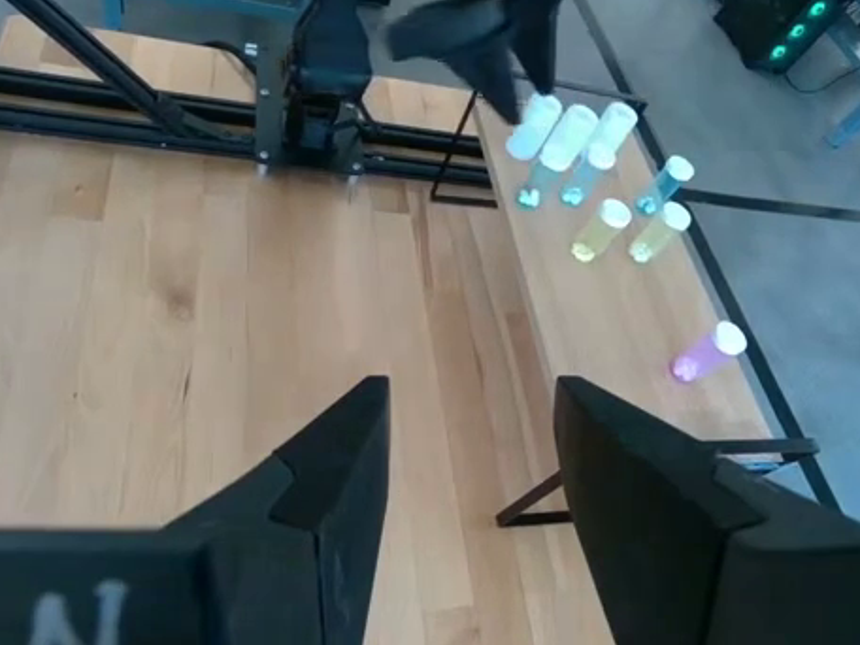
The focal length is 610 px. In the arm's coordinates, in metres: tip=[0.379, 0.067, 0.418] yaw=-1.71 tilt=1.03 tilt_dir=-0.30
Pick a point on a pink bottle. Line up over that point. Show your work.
Pink bottle: at (723, 344)
Spot straight below the gripper: below the picture
Gap right in the picture ≈ 0.305 m
Gap up in the picture ≈ 0.209 m
Picture right, in the arm's axes = (cos(yaw), sin(yaw)) = (cos(-1.71), sin(-1.71)) = (-0.139, -0.990)
Picture up, in the arm's axes = (-sin(yaw), cos(yaw)) = (0.990, -0.139)
Move = gap right × picture right + gap up × picture up = 0.305 × (-0.139, -0.990) + 0.209 × (0.990, -0.139) = (0.165, -0.331) m
Target = tip + move = (0.379, 0.067) + (0.165, -0.331) = (0.544, -0.264) m
Length of the move = √(0.165² + (-0.331)²) = 0.370 m
Lined up to begin with (within 0.02 m)? 0.370 ≥ 0.02, so no
